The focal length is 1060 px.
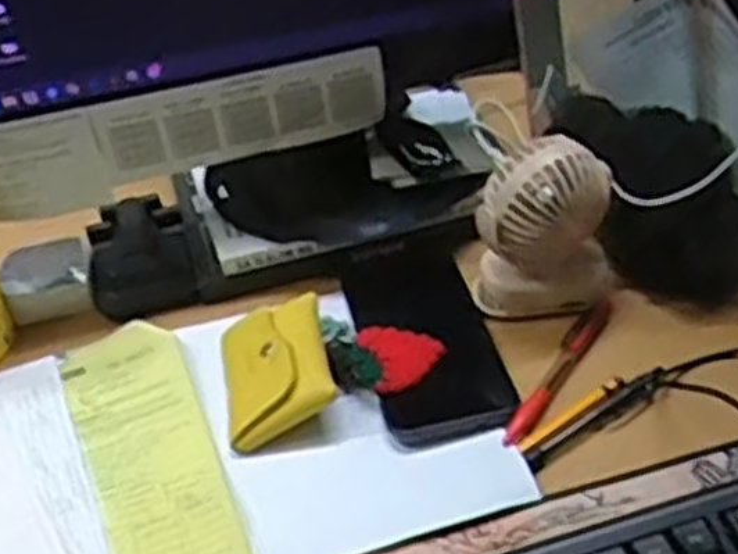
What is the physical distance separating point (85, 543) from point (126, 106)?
10.29 inches

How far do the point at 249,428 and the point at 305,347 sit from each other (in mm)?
55

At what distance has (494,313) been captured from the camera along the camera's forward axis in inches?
25.45

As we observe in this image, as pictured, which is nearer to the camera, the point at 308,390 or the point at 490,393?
the point at 308,390

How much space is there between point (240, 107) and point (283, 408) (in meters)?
0.203

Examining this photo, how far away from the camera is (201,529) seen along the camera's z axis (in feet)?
1.782

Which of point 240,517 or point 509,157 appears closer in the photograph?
point 240,517

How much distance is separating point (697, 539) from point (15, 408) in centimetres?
39.4

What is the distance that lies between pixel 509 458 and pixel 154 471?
193mm

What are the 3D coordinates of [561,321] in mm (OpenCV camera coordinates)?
(115, 27, 631)

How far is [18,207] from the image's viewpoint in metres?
0.666

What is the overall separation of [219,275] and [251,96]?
0.115 m

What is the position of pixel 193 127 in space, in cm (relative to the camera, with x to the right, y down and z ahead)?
(-10.9, -9.3, 67.7)

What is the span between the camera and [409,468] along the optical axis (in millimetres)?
561

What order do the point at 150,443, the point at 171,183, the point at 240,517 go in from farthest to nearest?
the point at 171,183 > the point at 150,443 > the point at 240,517

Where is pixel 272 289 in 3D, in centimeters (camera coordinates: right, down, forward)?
(-6.2, 0.8, 69.1)

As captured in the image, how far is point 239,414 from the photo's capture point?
1.949 feet

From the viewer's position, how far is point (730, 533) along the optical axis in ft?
1.456

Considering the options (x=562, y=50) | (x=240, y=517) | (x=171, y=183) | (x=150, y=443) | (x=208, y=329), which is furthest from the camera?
(x=562, y=50)

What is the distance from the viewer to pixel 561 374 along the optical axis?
60.1 cm

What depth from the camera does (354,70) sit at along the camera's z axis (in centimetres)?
67.8

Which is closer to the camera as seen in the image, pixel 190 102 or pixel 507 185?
pixel 507 185

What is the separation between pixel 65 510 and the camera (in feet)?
1.849
